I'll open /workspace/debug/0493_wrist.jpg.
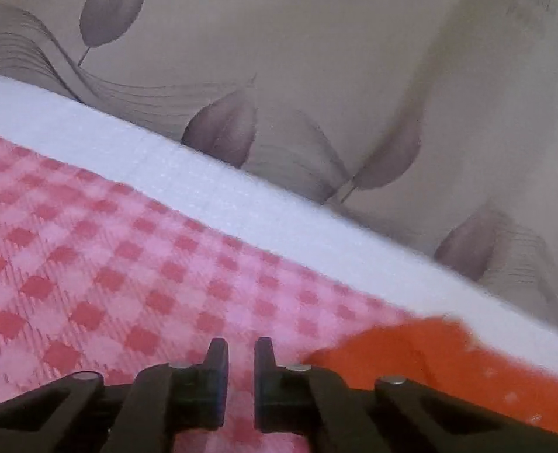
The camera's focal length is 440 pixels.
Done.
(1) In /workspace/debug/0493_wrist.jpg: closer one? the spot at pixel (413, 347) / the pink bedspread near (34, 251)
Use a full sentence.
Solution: Between the pink bedspread near (34, 251) and the spot at pixel (413, 347), the nearer to the camera turns out to be the pink bedspread near (34, 251).
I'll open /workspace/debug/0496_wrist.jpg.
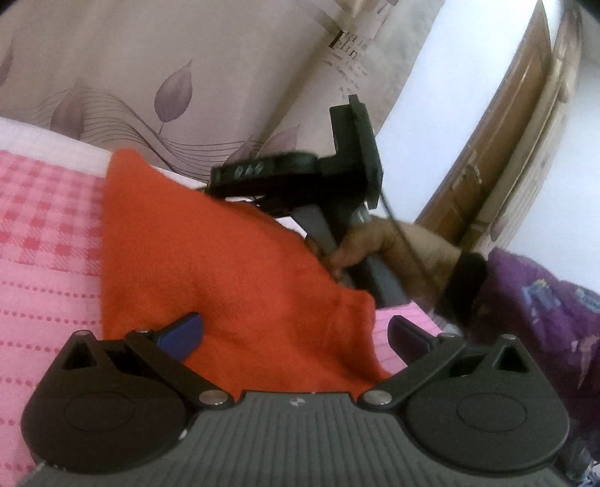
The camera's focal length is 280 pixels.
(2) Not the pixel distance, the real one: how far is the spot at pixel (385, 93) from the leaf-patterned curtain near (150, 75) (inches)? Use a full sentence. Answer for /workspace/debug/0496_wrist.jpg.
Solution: The estimated distance from the leaf-patterned curtain near (150, 75) to the spot at pixel (385, 93) is 17 inches.
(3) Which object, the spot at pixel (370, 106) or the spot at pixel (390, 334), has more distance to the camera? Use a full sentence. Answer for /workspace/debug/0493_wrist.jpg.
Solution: Out of the spot at pixel (370, 106) and the spot at pixel (390, 334), the one further from the camera is the spot at pixel (370, 106).
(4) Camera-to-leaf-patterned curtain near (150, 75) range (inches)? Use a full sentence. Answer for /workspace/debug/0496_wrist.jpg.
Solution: Seen from the camera, the leaf-patterned curtain near (150, 75) lies at a depth of 11 inches.
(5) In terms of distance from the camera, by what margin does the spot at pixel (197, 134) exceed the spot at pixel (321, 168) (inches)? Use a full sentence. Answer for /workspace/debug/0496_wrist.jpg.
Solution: Depth-wise, the spot at pixel (197, 134) exceeds the spot at pixel (321, 168) by 7 inches.
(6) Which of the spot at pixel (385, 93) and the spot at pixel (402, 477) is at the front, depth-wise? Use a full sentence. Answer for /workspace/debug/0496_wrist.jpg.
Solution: Of the spot at pixel (385, 93) and the spot at pixel (402, 477), the one in front from the camera's view is the spot at pixel (402, 477).
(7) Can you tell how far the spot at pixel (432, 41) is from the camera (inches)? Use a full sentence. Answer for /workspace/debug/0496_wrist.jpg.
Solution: The camera is separated from the spot at pixel (432, 41) by 19 inches.
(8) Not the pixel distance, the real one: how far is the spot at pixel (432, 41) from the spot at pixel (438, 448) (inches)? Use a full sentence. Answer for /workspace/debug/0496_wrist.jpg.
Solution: The distance of the spot at pixel (432, 41) from the spot at pixel (438, 448) is about 30 inches.
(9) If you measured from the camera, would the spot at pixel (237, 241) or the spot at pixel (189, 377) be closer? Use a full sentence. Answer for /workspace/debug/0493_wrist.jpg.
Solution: Looking at the spot at pixel (237, 241) and the spot at pixel (189, 377), what sits nearer the lens is the spot at pixel (189, 377).
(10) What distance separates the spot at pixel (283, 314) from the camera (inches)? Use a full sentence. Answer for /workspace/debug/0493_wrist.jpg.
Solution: Relative to the camera, the spot at pixel (283, 314) sits at a depth of 9 inches.
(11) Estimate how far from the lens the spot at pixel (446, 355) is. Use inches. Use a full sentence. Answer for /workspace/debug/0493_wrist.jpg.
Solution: The z-distance from the camera to the spot at pixel (446, 355) is 10 inches.
